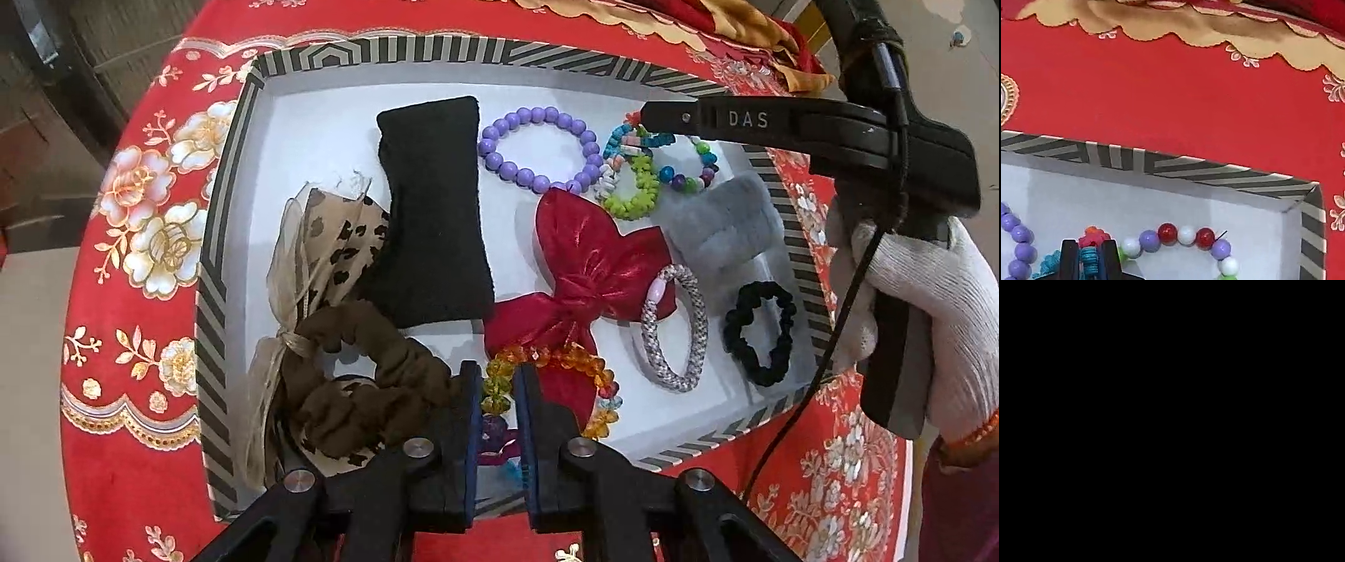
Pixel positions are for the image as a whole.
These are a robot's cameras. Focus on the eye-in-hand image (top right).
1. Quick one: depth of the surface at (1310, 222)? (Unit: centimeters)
13.4
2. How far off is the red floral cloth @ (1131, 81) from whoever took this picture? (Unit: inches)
8.0
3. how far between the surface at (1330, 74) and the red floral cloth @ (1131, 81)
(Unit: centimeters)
15.2
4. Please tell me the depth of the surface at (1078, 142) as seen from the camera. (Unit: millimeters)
132
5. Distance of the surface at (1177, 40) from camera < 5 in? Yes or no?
No
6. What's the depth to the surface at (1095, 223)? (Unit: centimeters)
14.9
